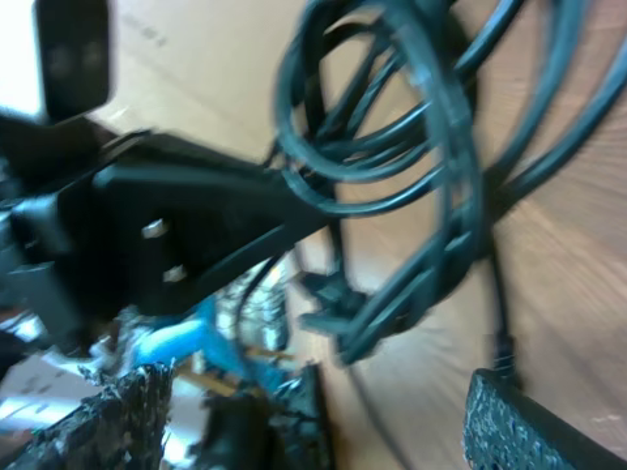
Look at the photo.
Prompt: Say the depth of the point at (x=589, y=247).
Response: ~36.3 centimetres.

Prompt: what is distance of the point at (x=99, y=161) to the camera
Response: ~16.4 centimetres.

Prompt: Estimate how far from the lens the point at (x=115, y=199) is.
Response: ~15.1 centimetres.

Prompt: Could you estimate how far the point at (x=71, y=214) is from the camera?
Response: ~14.3 centimetres.

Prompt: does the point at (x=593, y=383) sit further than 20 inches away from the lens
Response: Nope.

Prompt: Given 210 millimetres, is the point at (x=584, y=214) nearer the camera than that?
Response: Nope.

